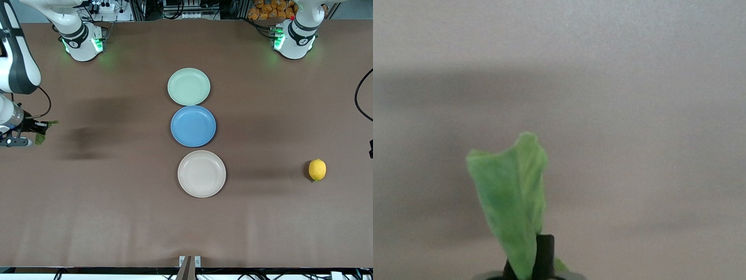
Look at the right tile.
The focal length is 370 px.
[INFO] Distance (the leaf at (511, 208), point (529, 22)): 169 mm
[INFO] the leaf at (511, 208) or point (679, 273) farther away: point (679, 273)
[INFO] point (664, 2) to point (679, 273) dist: 225 mm
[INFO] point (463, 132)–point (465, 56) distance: 58 mm
